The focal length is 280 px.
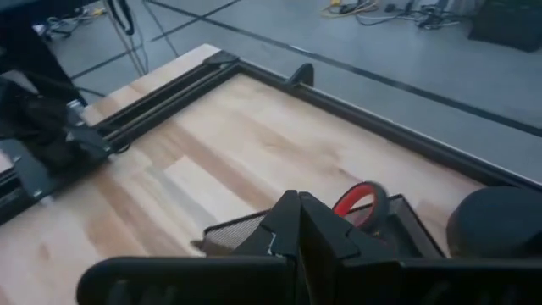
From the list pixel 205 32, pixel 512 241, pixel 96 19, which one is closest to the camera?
pixel 512 241

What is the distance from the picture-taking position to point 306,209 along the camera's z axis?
8.7 centimetres

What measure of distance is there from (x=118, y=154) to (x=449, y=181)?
51.4 cm

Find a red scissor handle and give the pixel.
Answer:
(360, 203)

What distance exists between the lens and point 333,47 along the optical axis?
7.792 ft

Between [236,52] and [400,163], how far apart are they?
89.48 inches

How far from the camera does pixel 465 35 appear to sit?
233.0 cm

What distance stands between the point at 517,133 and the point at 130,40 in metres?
3.13

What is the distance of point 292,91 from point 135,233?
0.36m

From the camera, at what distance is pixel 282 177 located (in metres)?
0.41

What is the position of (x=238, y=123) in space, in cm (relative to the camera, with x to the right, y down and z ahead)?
(-5.9, -5.6, 49.5)

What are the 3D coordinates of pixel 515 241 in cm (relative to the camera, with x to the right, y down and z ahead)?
(26.0, 9.3, 29.1)

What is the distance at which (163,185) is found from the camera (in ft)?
1.36

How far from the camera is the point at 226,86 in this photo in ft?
1.88

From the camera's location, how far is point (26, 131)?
365 millimetres

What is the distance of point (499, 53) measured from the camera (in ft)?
6.89

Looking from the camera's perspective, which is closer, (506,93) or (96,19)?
(506,93)

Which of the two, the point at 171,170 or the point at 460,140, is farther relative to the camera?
the point at 460,140
